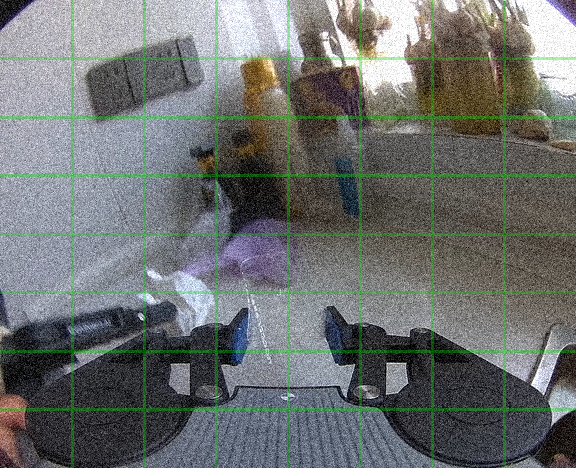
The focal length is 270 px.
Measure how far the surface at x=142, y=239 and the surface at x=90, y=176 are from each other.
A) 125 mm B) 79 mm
A
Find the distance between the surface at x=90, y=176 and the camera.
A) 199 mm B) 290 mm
B
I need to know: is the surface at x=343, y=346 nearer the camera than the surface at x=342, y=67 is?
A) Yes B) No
A
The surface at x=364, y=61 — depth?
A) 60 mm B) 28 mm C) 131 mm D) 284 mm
D
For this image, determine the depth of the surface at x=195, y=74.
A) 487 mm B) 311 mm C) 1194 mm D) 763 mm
B
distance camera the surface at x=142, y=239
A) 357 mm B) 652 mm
A
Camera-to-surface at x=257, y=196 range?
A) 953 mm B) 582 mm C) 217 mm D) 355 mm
D
